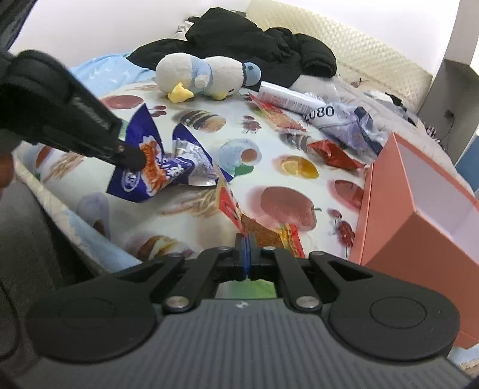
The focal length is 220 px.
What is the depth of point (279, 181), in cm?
34.0
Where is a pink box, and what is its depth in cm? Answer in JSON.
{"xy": [418, 227], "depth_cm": 14.6}
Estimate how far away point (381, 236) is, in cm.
19.2
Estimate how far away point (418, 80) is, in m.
1.36
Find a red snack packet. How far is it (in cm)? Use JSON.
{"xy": [326, 149], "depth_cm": 40.7}
